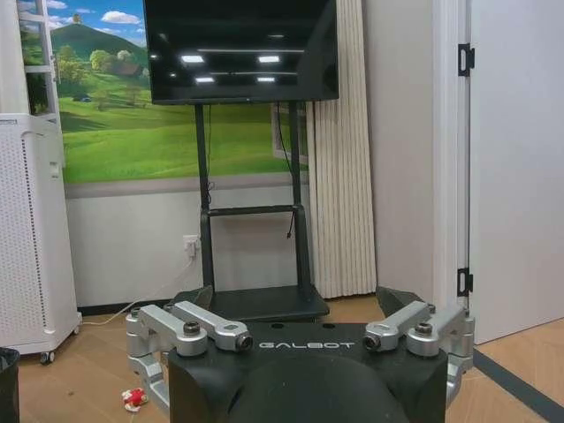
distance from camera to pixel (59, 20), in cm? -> 180.9 cm
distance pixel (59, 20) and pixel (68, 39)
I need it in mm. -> 98 mm
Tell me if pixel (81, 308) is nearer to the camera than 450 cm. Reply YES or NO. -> YES
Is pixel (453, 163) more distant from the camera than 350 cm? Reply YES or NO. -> NO
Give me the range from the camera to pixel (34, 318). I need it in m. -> 1.436 m
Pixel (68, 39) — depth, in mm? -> 1824 mm
